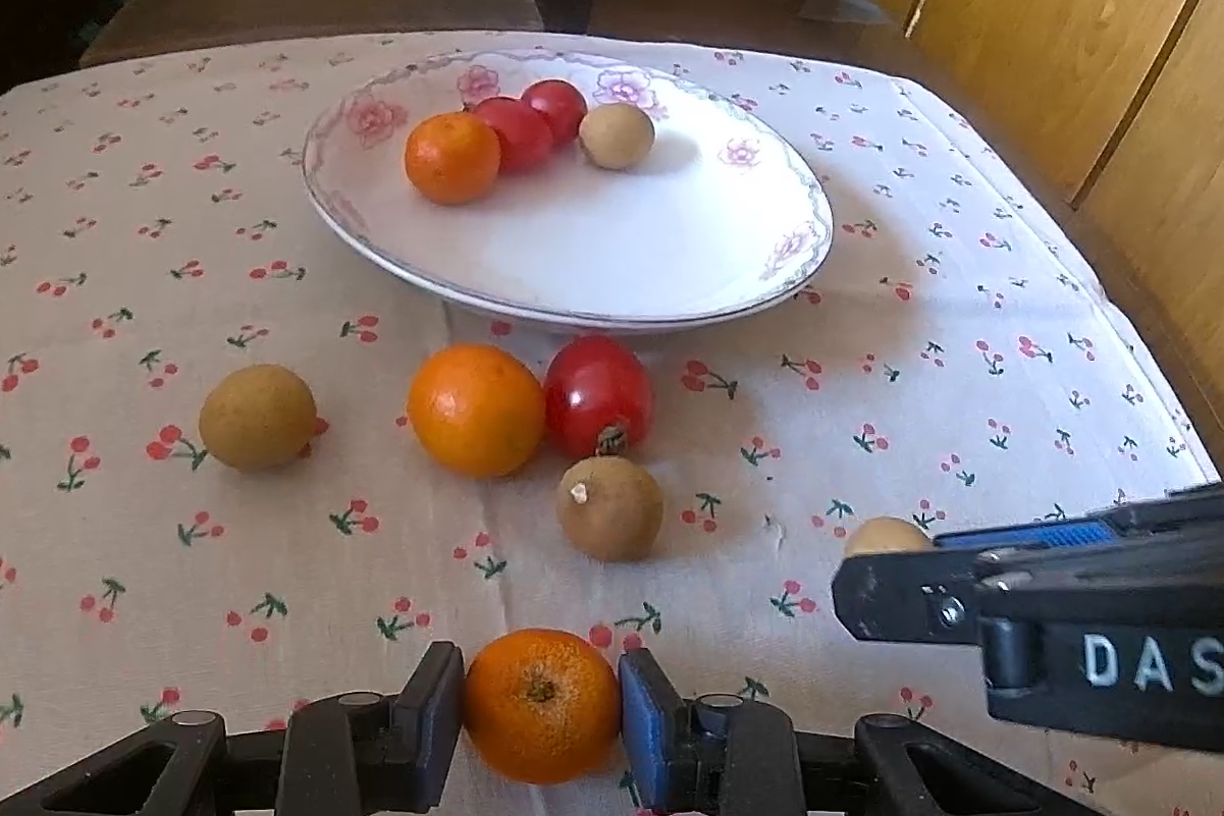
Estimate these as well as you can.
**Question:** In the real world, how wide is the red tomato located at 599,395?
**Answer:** 0.028 m

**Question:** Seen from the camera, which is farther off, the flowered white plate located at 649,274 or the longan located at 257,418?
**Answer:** the flowered white plate

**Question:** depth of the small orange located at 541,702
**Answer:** 0.140 m

